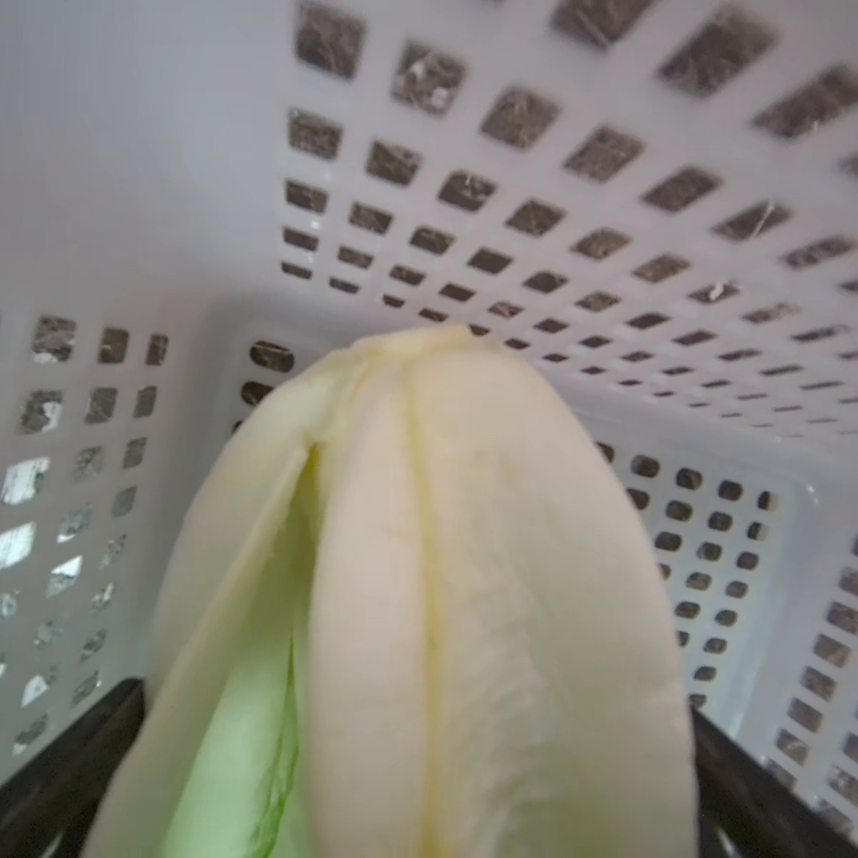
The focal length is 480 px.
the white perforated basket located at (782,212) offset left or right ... Right 0.047 m
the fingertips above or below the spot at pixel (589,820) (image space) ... Above
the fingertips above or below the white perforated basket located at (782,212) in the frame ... Below
